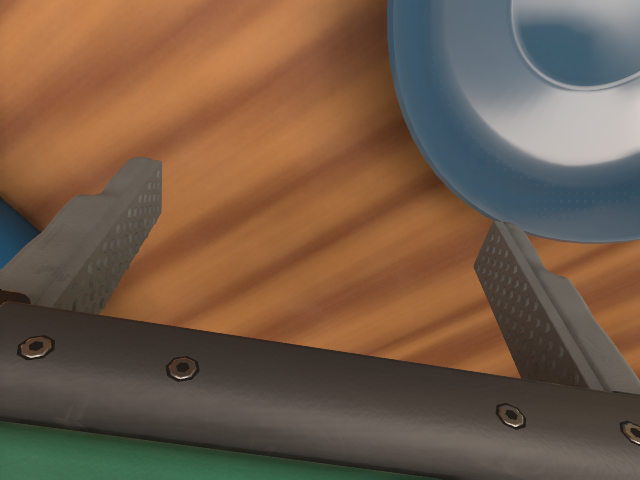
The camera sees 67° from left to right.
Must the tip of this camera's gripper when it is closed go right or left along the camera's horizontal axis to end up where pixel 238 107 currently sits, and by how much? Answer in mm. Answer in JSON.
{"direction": "left", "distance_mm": 41}

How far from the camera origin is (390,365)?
7.9 centimetres

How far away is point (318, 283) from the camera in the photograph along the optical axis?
28.2 centimetres

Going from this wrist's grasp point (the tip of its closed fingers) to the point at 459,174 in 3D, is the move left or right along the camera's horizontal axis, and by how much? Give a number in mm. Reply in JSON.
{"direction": "right", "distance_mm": 54}

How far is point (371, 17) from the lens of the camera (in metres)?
0.205

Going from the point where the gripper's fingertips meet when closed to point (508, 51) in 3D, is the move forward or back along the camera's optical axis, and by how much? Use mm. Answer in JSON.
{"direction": "forward", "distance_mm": 39}

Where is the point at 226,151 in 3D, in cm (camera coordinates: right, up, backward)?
(-4.6, 4.4, -23.8)

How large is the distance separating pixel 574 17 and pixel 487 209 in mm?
87

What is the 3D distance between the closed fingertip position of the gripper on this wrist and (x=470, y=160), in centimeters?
7.8

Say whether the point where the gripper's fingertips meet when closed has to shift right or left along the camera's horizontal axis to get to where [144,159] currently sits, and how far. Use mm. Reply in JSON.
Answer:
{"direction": "left", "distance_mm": 57}

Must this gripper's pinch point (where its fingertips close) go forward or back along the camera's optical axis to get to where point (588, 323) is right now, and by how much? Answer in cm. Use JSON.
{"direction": "back", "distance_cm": 4.3}

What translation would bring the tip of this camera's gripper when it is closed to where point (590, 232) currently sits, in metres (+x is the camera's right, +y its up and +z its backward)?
(0.113, -0.005, -0.041)

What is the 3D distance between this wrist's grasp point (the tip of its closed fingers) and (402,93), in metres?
0.052

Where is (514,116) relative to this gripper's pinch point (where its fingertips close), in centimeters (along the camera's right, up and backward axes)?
(8.4, 4.7, -4.9)

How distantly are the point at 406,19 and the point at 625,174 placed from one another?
129mm

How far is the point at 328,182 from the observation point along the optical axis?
0.811ft

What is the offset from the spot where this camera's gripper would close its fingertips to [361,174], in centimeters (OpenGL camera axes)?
(1.9, 2.5, -8.0)

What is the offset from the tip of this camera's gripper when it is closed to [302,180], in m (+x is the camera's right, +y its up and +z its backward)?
(-0.011, 0.022, -0.082)

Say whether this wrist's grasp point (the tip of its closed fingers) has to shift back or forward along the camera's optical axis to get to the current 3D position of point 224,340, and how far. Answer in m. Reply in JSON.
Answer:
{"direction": "back", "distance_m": 0.088}
